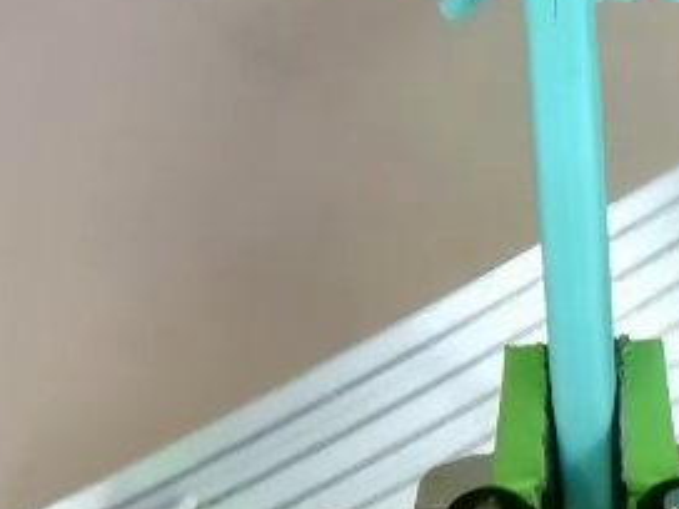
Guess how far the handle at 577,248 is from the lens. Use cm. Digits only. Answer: 12.2
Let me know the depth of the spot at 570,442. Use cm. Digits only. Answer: 12.8
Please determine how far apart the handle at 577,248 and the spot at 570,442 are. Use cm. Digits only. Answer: 2.9
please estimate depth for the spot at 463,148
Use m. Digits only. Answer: 0.470
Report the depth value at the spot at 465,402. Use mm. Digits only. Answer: 668
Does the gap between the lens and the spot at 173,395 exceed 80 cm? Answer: No.
